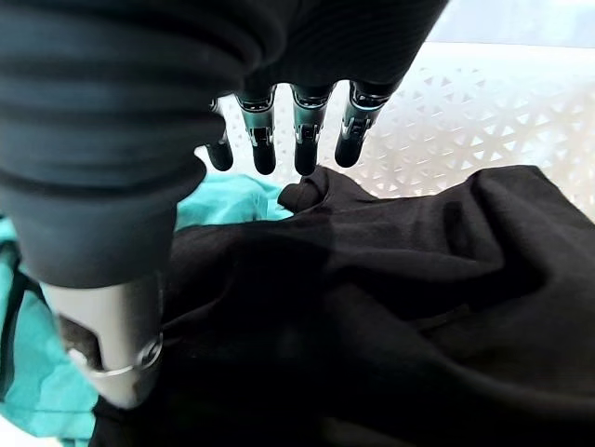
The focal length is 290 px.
- 3D distance between pixel <517, 78> and pixel <118, 259>: 232 mm
- pixel <561, 367> distance to camera: 109 mm
- farther one between pixel <474, 126> and pixel <517, 78>: pixel <474, 126>
- pixel <118, 259> z distance from camera: 60 mm
- pixel <371, 86> camera range: 91 mm
- pixel <216, 234> vs pixel <541, 159> farther: pixel <541, 159>
- range pixel <216, 234> to pixel <474, 126>: 193 mm
- pixel <561, 367> distance from pixel <541, 159>: 149 mm
